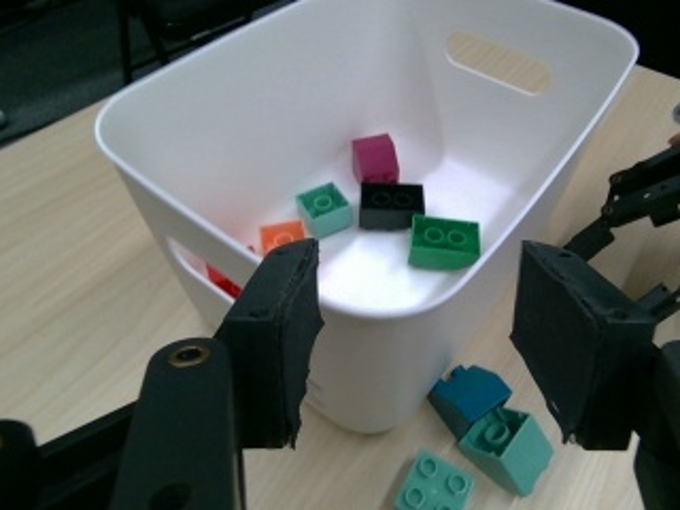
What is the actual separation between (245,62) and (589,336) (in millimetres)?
247

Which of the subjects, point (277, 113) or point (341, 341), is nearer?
point (341, 341)

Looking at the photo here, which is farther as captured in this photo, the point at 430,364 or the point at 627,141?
the point at 627,141

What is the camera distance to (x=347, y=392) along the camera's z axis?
206mm

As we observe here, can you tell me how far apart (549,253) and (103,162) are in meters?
0.416

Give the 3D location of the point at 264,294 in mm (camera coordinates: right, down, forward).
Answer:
(-13, 7, 82)

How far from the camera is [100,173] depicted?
40.6 centimetres

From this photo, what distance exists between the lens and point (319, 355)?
0.184 m

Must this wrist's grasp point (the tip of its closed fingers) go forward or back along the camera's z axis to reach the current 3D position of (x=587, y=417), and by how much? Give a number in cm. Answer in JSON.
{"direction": "back", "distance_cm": 3.8}

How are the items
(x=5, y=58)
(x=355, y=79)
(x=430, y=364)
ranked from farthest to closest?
(x=5, y=58) > (x=355, y=79) > (x=430, y=364)

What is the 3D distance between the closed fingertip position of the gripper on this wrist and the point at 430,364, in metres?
0.111

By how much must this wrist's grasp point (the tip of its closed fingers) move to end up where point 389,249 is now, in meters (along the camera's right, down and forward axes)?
(0.018, -0.010, 0.229)

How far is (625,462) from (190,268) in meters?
0.261

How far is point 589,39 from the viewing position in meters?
0.268

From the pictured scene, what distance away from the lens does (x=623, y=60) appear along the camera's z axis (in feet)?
0.819

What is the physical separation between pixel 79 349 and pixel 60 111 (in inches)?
60.23

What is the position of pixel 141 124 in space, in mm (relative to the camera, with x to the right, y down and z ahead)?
(-95, -63, 230)

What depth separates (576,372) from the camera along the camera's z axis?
7.5cm

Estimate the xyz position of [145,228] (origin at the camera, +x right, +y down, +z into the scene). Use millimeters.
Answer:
(-149, -21, 367)

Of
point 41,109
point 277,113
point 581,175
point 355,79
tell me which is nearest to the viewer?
point 277,113

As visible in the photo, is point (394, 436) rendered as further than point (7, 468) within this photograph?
Yes

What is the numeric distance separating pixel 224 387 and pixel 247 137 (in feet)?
0.822

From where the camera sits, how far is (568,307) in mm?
77

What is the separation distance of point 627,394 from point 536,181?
0.306 m

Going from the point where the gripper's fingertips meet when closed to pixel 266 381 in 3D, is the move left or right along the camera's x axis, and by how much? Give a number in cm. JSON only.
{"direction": "left", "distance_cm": 3.2}

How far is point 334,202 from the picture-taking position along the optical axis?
0.351 m

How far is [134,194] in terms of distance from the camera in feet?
0.686
